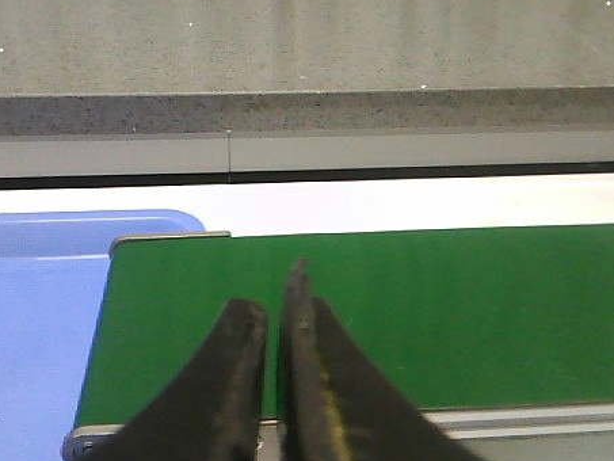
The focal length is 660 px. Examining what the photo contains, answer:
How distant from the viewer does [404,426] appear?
0.252ft

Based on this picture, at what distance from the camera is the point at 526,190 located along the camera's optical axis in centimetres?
62.9

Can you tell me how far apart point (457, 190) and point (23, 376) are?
401mm

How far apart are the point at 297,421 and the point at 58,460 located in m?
0.34

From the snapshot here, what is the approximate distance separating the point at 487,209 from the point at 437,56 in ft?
0.54

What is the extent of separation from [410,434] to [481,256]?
372mm

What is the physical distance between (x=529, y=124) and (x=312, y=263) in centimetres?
30.2

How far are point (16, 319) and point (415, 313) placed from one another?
277 mm

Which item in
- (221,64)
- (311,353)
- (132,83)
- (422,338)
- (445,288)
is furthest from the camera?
(221,64)

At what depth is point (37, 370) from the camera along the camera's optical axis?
429 mm

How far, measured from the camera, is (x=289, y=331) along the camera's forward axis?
10.5 centimetres

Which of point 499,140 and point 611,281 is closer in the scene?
point 611,281

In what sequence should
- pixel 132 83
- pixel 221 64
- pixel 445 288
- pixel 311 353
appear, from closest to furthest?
1. pixel 311 353
2. pixel 445 288
3. pixel 132 83
4. pixel 221 64

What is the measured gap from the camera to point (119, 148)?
60.8cm

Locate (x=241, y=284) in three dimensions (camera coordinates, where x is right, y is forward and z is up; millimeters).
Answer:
(-40, 406, -32)

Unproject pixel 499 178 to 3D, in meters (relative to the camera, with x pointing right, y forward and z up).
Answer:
(0.185, 0.647, 0.051)

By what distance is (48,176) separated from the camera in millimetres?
619

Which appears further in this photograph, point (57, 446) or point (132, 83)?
point (132, 83)

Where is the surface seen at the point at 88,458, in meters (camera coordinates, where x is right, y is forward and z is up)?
(-0.022, 0.068, -0.023)

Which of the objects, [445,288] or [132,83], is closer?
[445,288]

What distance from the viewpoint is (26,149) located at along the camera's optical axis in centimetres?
59.9

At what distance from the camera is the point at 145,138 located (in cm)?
60.1

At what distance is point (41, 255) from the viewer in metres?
0.52
